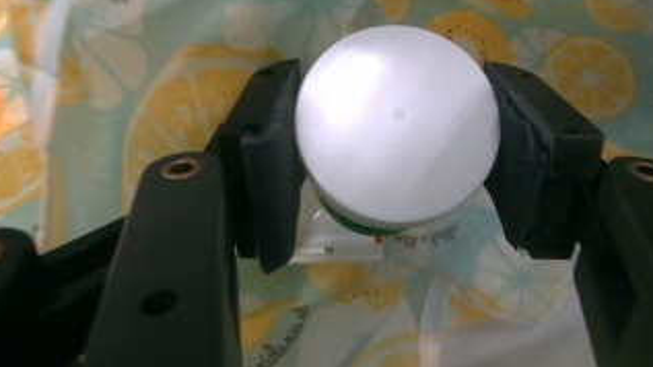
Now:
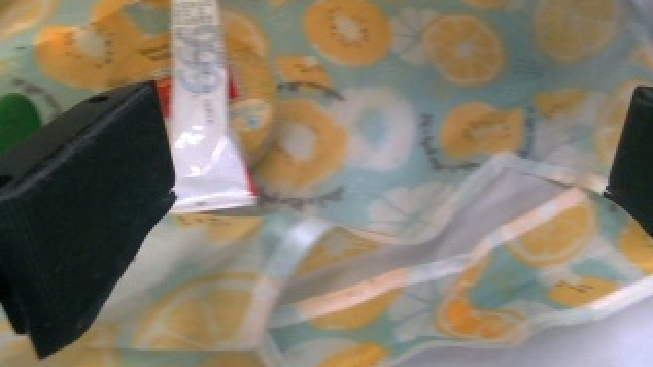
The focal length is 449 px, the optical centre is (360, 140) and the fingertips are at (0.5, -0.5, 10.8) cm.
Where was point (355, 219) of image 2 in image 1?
[466, 263]
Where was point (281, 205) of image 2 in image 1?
[396, 240]
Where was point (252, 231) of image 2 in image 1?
[397, 299]
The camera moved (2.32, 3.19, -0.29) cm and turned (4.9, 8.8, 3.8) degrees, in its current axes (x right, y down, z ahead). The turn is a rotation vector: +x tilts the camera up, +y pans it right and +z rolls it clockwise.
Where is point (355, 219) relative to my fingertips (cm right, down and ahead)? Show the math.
Same point in image 1: (466, 263)
Lens distortion: small
Corrected for the turn = (466, 263) rotated by (-4.9, -8.8, -3.8) degrees = (406, 297)
Parallax in y = 297 − 219 = 78 px
Pixels from centre = 297 − 140 = 157 px
Depth = (focal length × move down − pixels from centre × move ahead) / parallax = (449 × 3.19 − 157 × (-0.29)) / 78 = (1432.31 − (-45.53)) / 78 = 1477.84 / 78 = 18.9 cm
Right of the camera = (x − centre x) × depth / focal length = (355 − 360) × 18.9 / 449 = -0.2 cm
Down from the camera = (y − centre y) × depth / focal length = (219 − 140) × 18.9 / 449 = 3.3 cm
Offset = (right, down, depth) − fingertips = (-0.2, 3.3, 18.9) − (0.5, -0.5, 10.8) = (-0.7, 3.8, 8.1) cm
Between the fingers? no
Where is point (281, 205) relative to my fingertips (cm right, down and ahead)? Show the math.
Same point in image 1: (396, 240)
Lens distortion: small
Corrected for the turn = (396, 240) rotated by (-4.9, -8.8, -3.8) degrees = (335, 281)
Parallax in y = 281 − 205 = 76 px
Pixels from centre = 281 − 140 = 141 px
Depth = (focal length × move down − pixels from centre × move ahead) / parallax = (449 × 3.19 − 141 × (-0.29)) / 76 = (1432.31 − (-40.89)) / 76 = 1473.2 / 76 = 19.4 cm
Right of the camera = (x − centre x) × depth / focal length = (281 − 360) × 19.4 / 449 = -3.4 cm
Down from the camera = (y − centre y) × depth / focal length = (205 − 140) × 19.4 / 449 = 2.8 cm
Offset = (right, down, depth) − fingertips = (-3.4, 2.8, 19.4) − (0.5, -0.5, 10.8) = (-3.9, 3.3, 8.6) cm
Between the fingers? no
